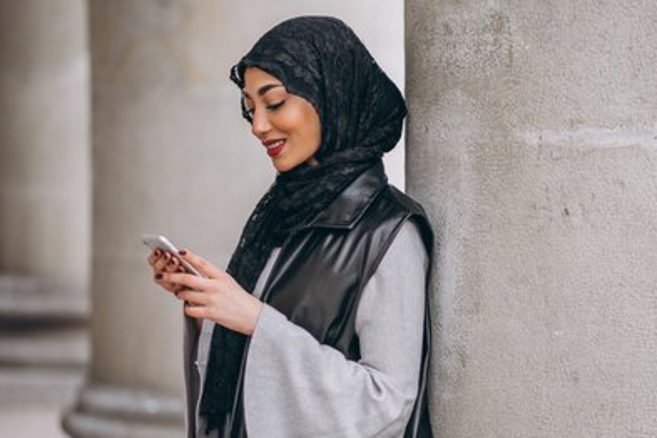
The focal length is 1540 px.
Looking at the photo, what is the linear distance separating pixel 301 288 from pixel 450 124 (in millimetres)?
445

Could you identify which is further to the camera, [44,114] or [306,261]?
[44,114]

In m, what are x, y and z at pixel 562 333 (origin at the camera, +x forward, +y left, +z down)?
(2.80, -0.43, 0.21)

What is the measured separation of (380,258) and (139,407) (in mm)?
3716

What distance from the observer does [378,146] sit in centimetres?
322

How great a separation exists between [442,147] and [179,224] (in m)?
3.45

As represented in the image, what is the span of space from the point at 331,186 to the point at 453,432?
22.1 inches

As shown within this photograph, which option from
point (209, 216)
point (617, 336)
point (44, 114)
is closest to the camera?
point (617, 336)

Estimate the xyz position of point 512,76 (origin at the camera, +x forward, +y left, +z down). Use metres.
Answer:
(2.87, -0.34, -0.27)

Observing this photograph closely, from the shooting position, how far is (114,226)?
264 inches

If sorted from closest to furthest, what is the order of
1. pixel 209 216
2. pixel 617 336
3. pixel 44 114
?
pixel 617 336 → pixel 209 216 → pixel 44 114

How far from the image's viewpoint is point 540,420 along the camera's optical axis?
2.85 meters

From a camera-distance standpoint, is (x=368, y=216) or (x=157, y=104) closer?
(x=368, y=216)

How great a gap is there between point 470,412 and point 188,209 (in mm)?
3524

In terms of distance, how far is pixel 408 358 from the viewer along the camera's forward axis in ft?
9.92

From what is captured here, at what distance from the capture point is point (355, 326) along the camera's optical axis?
10.0 feet

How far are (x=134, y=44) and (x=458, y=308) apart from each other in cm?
384

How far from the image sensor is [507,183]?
2.89 meters

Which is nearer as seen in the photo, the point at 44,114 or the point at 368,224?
the point at 368,224

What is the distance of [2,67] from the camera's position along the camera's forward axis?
11.0m

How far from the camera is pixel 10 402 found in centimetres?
1053

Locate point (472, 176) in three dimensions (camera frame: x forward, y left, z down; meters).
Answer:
(2.98, -0.28, -0.08)

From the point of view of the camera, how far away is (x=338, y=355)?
2998 mm
